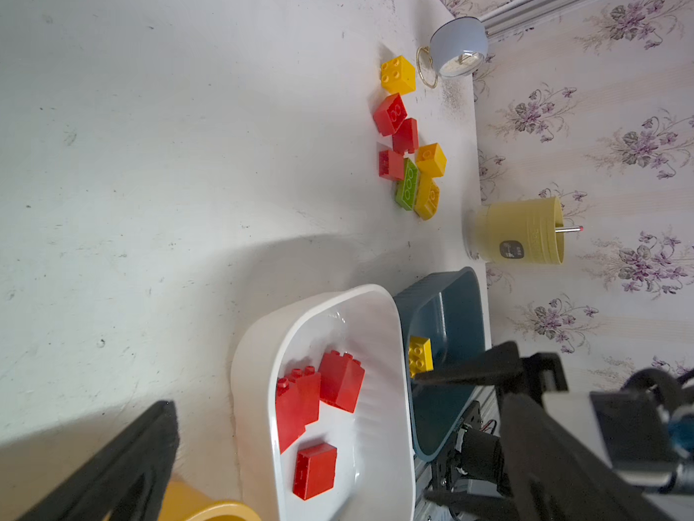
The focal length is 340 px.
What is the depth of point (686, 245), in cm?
62.9
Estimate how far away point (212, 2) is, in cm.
26.7
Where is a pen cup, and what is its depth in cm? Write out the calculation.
Location: (517, 220)
Endpoints: (514, 201), (516, 262)
Span in pixels = sqrt((516 - 514)^2 + (262 - 201)^2) = 61 px
Real span ≈ 10.6 cm
Depth = focal length * real span / span in pixels = 340 * 10.6 / 61 = 59.1 cm
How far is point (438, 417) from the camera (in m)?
0.430
